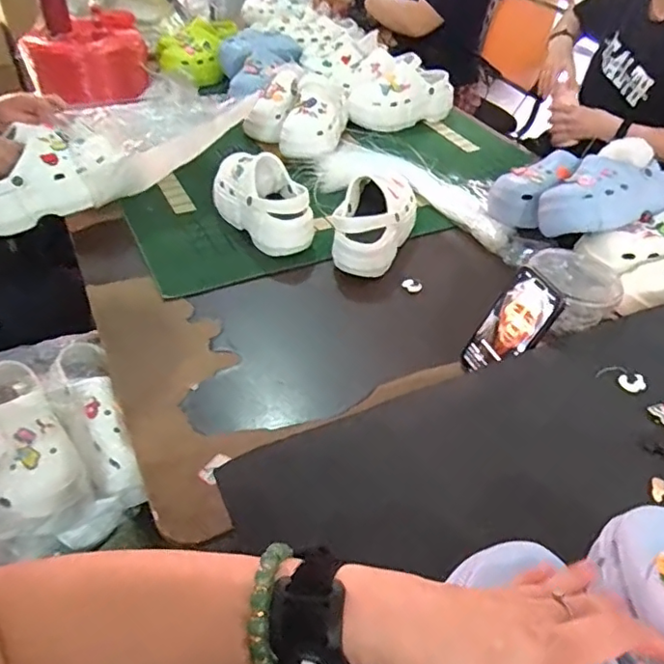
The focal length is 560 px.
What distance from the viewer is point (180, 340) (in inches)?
29.73

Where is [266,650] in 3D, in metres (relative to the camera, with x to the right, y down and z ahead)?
(-0.031, 0.153, 0.267)

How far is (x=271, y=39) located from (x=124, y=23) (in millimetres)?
361

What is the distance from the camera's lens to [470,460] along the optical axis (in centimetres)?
53.4

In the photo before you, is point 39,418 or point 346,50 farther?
point 346,50

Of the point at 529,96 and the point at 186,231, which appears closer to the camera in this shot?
the point at 186,231

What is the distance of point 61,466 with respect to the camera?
2.101ft

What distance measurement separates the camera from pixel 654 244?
0.882 meters

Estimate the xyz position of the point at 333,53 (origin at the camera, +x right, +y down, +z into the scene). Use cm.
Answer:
(0.4, -70.7, 142.8)

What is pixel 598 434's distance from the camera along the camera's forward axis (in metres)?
0.546

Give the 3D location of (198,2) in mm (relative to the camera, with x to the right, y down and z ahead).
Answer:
(-413, -1019, 1739)

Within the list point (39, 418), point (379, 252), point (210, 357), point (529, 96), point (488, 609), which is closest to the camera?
point (488, 609)

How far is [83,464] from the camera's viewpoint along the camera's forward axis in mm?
650

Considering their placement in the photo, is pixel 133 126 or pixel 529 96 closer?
pixel 133 126

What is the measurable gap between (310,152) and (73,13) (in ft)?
2.441

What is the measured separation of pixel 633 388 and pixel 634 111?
3.309ft

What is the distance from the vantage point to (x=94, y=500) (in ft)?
2.117

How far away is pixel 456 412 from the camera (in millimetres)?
561

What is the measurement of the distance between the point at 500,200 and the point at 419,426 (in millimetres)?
548

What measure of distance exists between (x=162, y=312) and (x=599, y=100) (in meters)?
1.253

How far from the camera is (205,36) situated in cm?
149.6

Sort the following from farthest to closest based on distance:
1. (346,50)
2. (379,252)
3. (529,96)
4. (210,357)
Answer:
(529,96) → (346,50) → (379,252) → (210,357)

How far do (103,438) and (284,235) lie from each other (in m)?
0.413
